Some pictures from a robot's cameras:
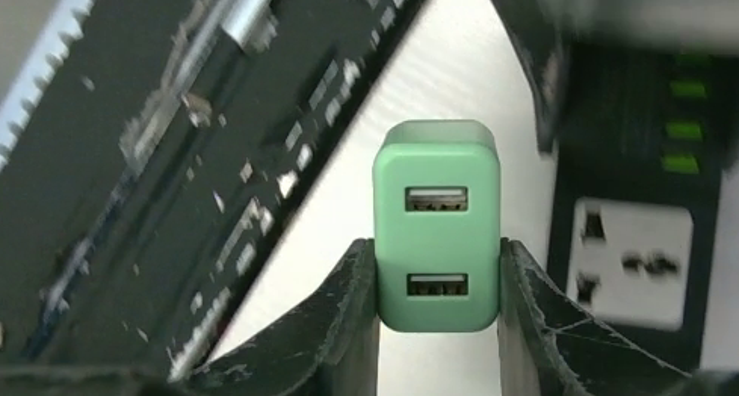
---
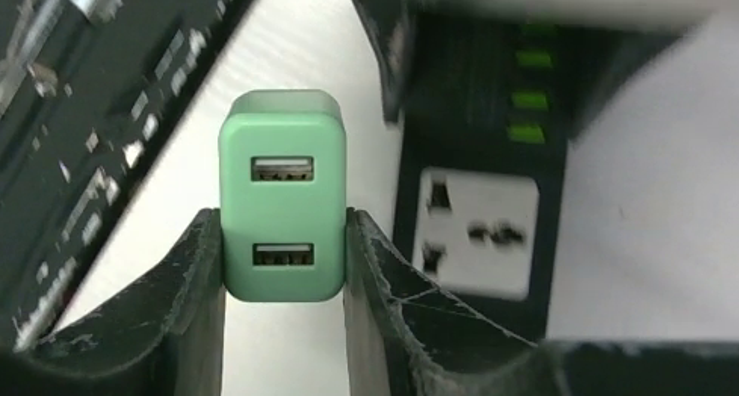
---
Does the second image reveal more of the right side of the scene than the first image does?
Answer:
yes
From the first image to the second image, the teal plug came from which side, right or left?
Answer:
right
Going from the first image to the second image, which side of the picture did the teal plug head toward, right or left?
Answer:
left
